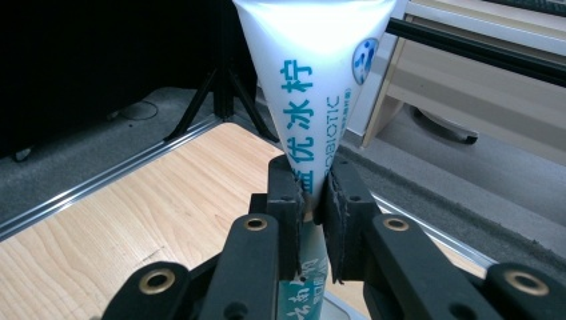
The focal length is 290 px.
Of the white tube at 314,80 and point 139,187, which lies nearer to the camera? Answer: the white tube at 314,80
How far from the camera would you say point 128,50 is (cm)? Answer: 129 centimeters
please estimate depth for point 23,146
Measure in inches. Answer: 47 inches
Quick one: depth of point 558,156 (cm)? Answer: 106 centimeters
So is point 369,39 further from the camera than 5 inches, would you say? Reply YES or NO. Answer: NO
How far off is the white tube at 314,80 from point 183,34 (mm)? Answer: 1590 millimeters
